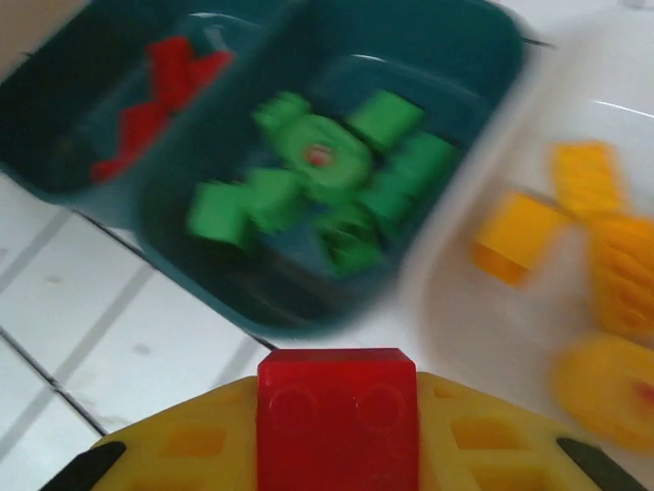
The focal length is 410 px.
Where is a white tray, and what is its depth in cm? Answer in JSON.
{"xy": [492, 337], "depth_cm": 22.8}
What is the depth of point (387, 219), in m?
0.236
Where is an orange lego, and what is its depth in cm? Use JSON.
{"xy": [620, 239], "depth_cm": 21.6}
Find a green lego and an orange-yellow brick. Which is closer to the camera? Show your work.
Green lego: pixel (345, 230), depth ≈ 24.1 cm
Orange-yellow brick: pixel (514, 239), depth ≈ 21.7 cm
Depths: 21.7 < 24.1
Answer: orange-yellow brick
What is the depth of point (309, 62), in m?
0.309
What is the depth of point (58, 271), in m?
0.303
